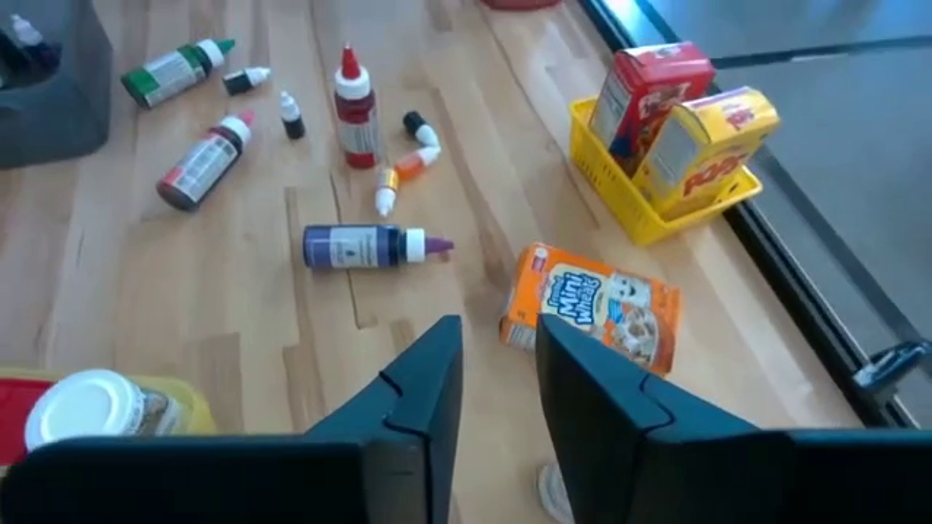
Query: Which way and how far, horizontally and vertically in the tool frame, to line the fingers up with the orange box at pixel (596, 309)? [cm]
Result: You'd move 8.7 cm right and 10.2 cm down.
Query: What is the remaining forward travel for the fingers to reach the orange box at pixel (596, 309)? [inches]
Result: The orange box at pixel (596, 309): 8.5 in.
